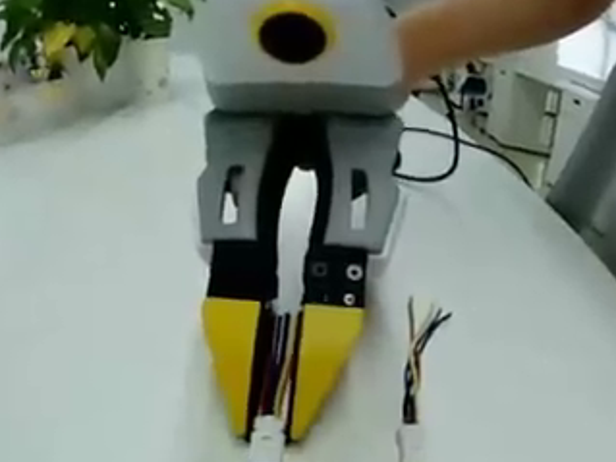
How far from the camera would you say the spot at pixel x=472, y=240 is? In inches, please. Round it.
I'd estimate 10 in.
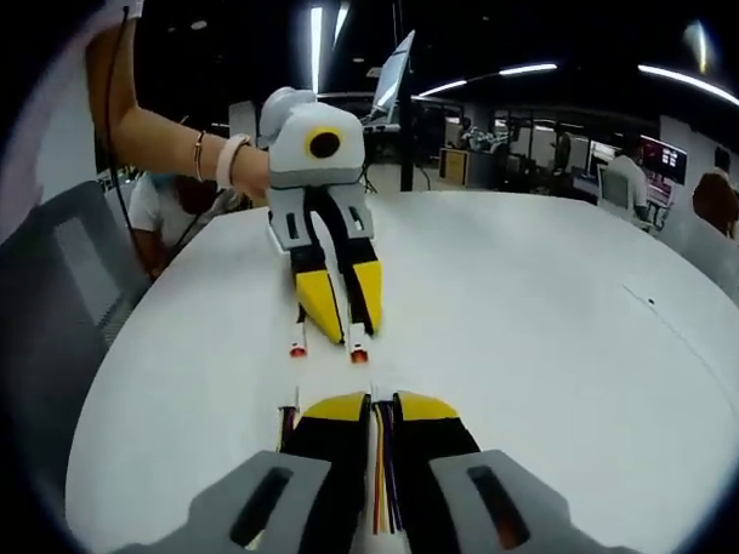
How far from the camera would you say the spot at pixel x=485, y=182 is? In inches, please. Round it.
I'd estimate 160 in.
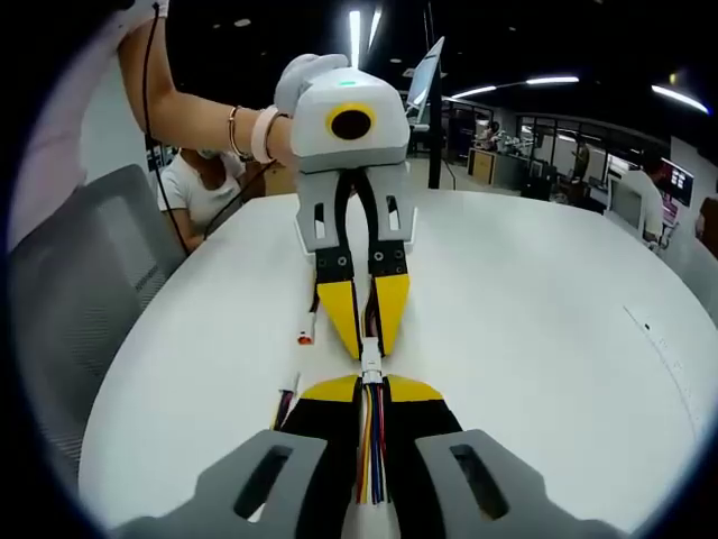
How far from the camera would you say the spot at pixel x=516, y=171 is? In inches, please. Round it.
I'd estimate 139 in.
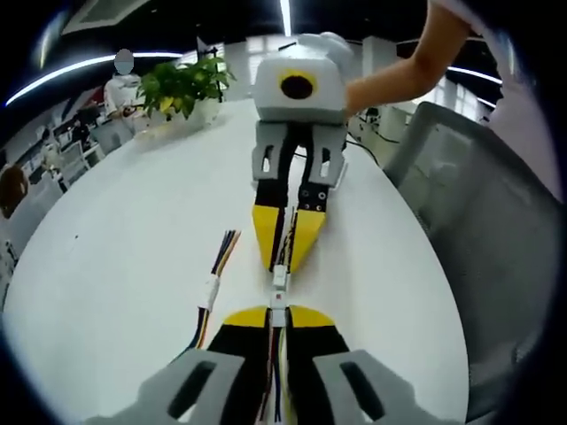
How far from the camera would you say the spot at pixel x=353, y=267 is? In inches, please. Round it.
I'd estimate 6 in.
